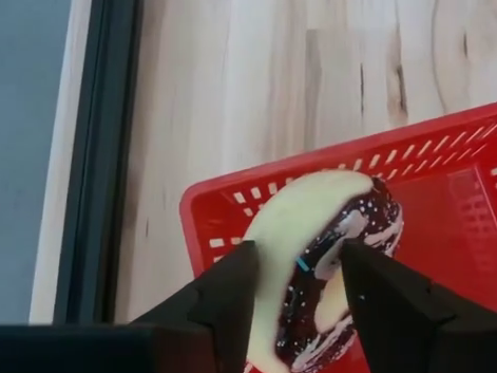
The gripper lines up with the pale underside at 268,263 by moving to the left.
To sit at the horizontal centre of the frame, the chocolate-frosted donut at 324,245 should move left.
